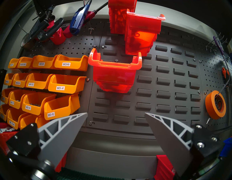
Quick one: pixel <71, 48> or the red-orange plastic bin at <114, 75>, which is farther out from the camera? pixel <71, 48>
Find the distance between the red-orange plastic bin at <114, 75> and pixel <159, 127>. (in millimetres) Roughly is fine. 121
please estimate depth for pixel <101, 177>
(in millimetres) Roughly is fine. 231
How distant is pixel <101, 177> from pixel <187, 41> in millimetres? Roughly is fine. 674
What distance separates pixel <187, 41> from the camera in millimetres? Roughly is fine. 371
